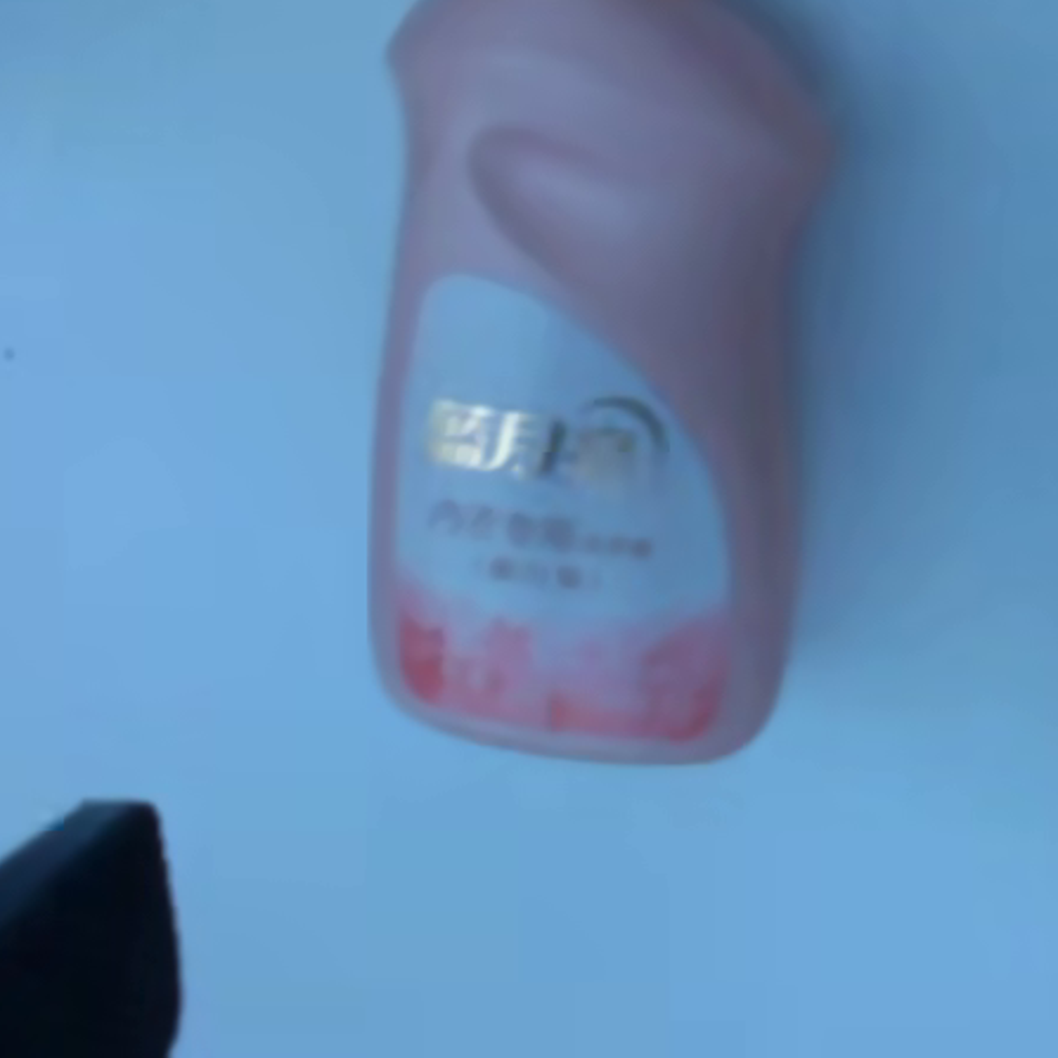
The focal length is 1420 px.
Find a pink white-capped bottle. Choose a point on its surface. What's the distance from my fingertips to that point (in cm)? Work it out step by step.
Where the fingertips would meet: at (722, 865), depth ≈ 12.0 cm
Pink white-capped bottle: at (583, 536), depth ≈ 17.5 cm
Ahead = object depth - fingertip depth = 17.5 - 12.0 = 5.5 cm
Right of the fingertips ≈ -1.5 cm
Down from the fingertips ≈ -2.6 cm
Distance = √(ahead² + right² + down²) = √(5.5² + (-1.5)² + (-2.6)²) = 6.3 cm
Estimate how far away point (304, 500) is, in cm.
21.1
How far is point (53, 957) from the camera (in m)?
0.100
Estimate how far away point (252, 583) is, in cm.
21.5
